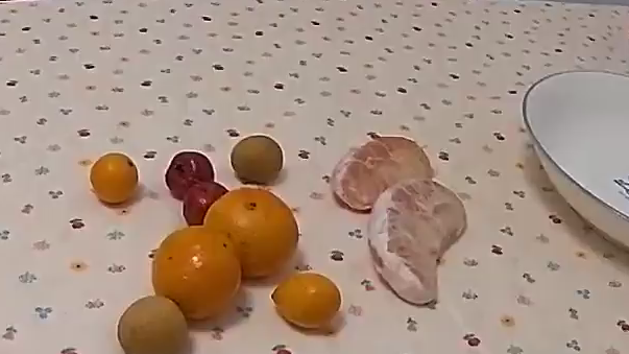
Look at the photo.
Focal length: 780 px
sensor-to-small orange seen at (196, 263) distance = 32 cm
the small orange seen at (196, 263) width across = 4 cm
